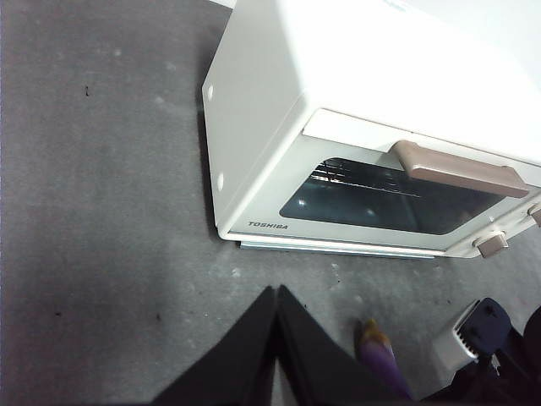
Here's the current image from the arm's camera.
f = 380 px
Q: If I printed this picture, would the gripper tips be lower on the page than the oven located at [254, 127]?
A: yes
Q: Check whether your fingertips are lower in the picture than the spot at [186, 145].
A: yes
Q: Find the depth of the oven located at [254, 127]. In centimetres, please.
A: 30.5 centimetres
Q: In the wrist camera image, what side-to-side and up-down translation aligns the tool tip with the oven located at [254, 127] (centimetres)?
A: left by 1.9 centimetres; up by 2.1 centimetres
